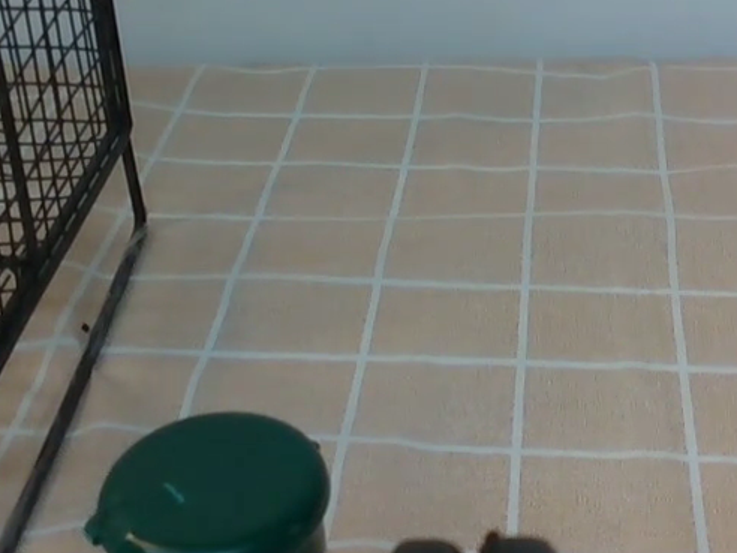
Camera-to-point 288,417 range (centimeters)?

39.8

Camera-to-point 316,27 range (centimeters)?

59.0

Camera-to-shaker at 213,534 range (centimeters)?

21.4

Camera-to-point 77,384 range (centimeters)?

41.0

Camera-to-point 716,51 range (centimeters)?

58.4

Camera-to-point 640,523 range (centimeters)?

35.6

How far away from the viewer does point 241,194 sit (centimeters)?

50.5

